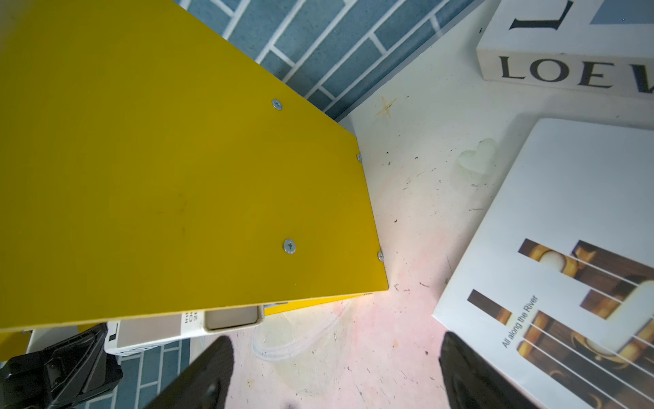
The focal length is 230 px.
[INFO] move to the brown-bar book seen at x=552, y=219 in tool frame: Right: 0.158 m, up: 0.011 m, forward: 0.081 m.
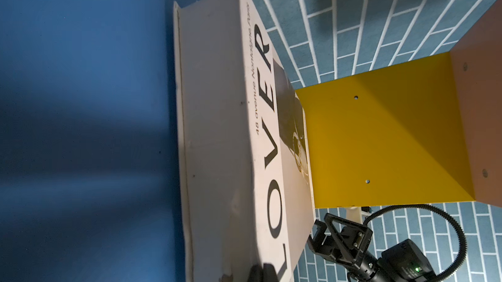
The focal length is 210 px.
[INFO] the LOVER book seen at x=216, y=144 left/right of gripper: Left.
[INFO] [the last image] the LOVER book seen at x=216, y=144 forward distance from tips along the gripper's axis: 0.038 m.
